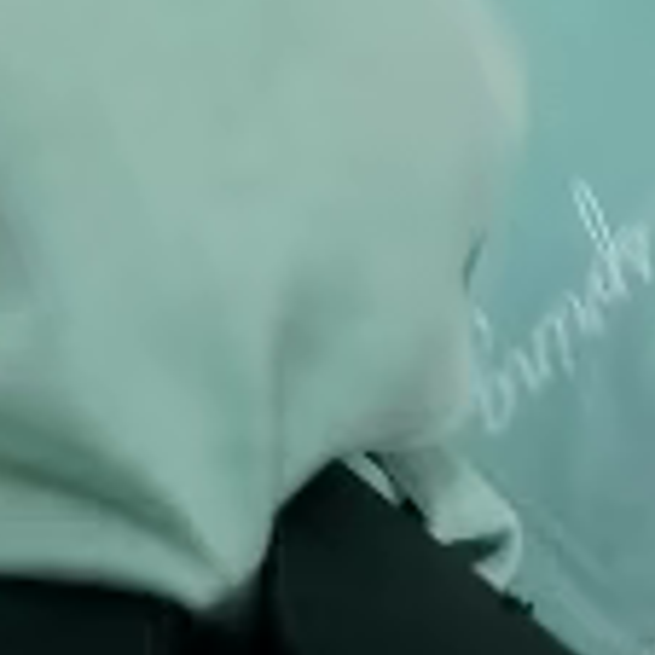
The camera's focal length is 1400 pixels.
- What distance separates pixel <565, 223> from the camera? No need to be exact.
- about 20 in
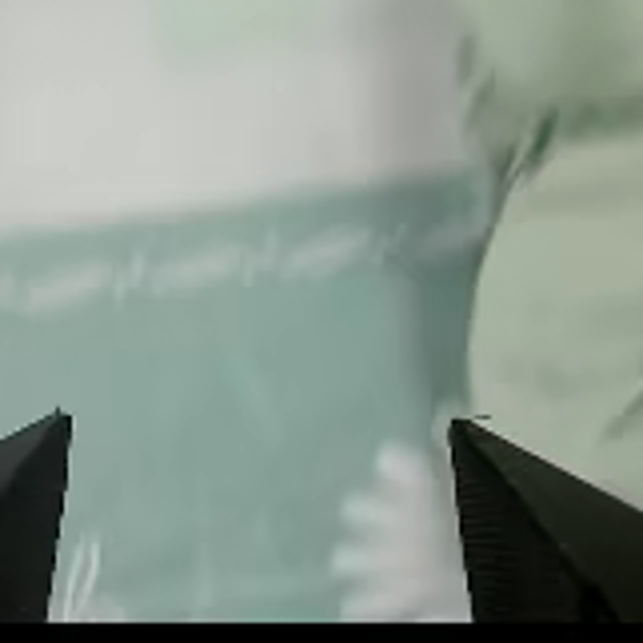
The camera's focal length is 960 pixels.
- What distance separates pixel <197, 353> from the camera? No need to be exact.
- about 10 in
